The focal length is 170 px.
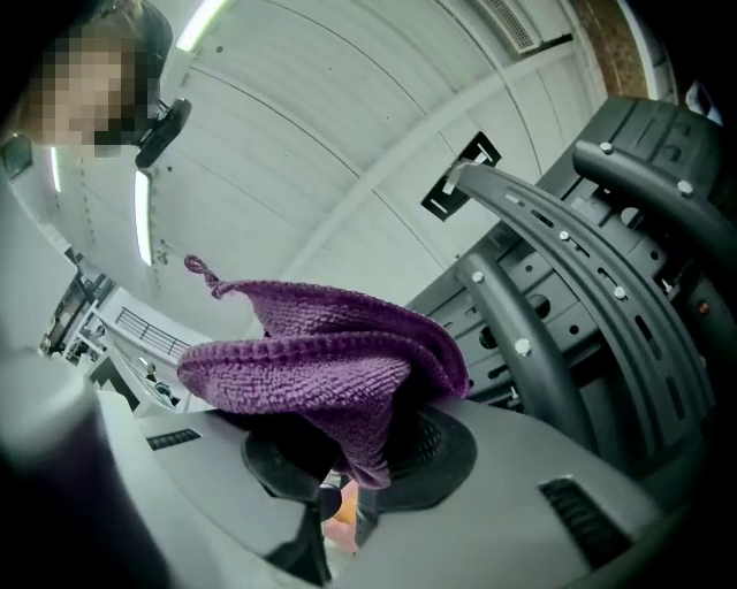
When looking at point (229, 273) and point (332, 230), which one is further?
point (229, 273)

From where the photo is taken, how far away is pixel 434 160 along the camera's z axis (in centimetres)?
113.5

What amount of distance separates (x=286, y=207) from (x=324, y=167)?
0.50 m

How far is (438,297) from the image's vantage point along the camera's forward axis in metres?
0.43

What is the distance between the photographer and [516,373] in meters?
0.12

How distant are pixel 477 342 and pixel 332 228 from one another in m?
1.45

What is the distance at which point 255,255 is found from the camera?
171.4cm

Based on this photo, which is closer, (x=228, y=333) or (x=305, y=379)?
(x=305, y=379)

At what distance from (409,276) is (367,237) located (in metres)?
0.71

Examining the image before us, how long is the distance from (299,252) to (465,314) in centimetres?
166.9

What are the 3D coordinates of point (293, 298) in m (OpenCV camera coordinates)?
(-0.026, 0.001, 0.060)

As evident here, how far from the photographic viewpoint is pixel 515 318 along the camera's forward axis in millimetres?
133

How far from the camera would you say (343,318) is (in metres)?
0.07

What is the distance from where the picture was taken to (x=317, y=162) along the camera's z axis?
1.14m

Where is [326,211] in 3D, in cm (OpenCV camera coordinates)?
(-35.1, -76.5, 143.7)

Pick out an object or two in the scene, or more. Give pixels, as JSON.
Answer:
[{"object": "TV stand", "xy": [582, 260]}]

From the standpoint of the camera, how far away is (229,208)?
1307 millimetres

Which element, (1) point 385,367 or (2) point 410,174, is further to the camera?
(2) point 410,174
